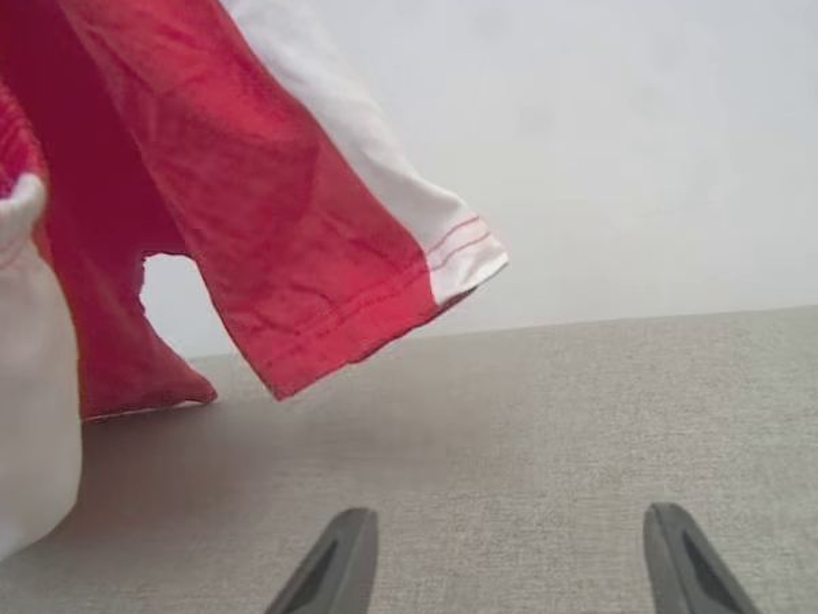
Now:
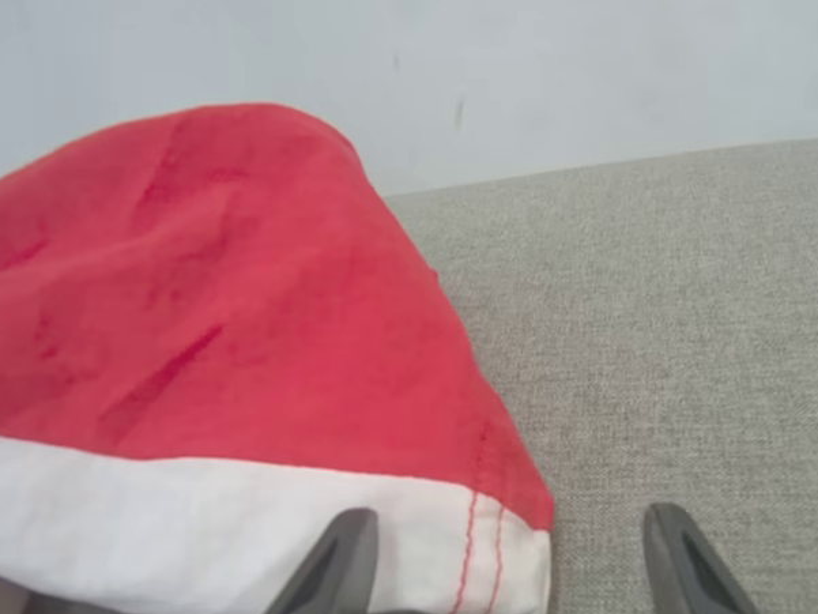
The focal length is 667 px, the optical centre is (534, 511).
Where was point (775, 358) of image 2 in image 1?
[613, 485]
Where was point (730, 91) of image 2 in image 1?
[624, 269]
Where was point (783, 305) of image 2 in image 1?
[624, 449]
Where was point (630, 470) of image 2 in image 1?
[516, 555]
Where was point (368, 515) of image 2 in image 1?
on the gripper
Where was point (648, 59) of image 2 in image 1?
[561, 244]
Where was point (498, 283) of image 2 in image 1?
[438, 428]
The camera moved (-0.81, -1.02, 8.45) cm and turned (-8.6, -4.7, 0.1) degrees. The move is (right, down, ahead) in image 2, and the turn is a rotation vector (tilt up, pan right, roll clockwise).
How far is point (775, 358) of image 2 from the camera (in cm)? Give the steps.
In image 1: (613, 485)
Lens distortion: small
Without the rotation = (613, 485) rotated by (8.6, 4.7, -0.1) degrees = (671, 382)
Parallax in x = 671 - 775 = -104 px
Pixels from centre = 671 - 534 = 137 px
Depth = (focal length × move right - pixels from centre × move ahead) / parallax = (667 × (-0.81) - 137 × 8.45) / (-104) = (-540.27 - 1157.65) / (-104) = -1697.92 / (-104) = 16.3 cm
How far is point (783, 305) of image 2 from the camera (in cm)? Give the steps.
In image 1: (624, 449)
Lens distortion: small
Without the rotation = (624, 449) rotated by (8.6, 4.7, -0.1) degrees = (683, 344)
Parallax in x = 683 - 783 = -100 px
Pixels from centre = 683 - 534 = 149 px
Depth = (focal length × move right - pixels from centre × move ahead) / parallax = (667 × (-0.81) - 149 × 8.45) / (-100) = (-540.27 - 1259.05) / (-100) = -1799.32 / (-100) = 18.0 cm
